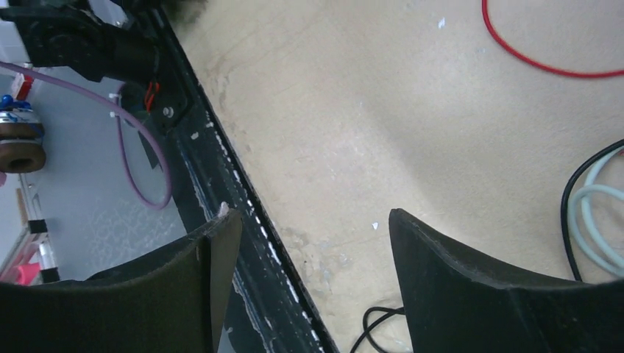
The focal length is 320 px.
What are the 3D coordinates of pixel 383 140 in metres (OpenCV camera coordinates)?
(0.054, -0.035, 0.266)

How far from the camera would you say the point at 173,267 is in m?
0.081

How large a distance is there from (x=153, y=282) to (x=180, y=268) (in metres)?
0.013

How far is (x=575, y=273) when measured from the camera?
19.7 cm

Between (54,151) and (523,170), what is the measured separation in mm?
774

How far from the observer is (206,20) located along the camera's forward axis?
385 millimetres

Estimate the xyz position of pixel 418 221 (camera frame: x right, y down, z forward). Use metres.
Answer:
(0.039, 0.015, 0.124)

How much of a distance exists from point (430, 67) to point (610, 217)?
0.151 meters

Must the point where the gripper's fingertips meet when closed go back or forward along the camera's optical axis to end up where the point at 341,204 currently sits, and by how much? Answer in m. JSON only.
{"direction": "forward", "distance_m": 0.139}

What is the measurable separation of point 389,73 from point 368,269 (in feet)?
0.543

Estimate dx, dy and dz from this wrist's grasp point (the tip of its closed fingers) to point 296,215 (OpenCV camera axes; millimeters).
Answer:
(-20, 18, 166)

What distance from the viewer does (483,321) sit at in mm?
65

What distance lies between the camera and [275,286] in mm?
325

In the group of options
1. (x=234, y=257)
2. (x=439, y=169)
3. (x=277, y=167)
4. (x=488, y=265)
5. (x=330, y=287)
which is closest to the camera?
(x=488, y=265)

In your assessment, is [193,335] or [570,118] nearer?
[193,335]

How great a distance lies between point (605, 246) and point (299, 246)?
0.229 m

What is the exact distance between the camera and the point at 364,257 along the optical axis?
0.907 ft

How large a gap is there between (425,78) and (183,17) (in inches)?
13.06

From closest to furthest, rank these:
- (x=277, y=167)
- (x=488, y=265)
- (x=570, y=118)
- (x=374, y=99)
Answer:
1. (x=488, y=265)
2. (x=570, y=118)
3. (x=374, y=99)
4. (x=277, y=167)

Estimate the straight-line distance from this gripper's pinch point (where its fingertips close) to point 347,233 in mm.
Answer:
142

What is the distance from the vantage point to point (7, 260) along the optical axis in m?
0.687

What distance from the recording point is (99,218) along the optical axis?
20.53 inches

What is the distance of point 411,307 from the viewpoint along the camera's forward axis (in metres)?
0.116

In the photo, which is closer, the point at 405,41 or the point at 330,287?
the point at 405,41

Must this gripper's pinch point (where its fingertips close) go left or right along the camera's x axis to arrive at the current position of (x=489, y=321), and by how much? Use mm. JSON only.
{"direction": "right", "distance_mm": 36}

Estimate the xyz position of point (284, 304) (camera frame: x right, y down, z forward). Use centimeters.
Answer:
(-3.4, 12.3, 32.0)
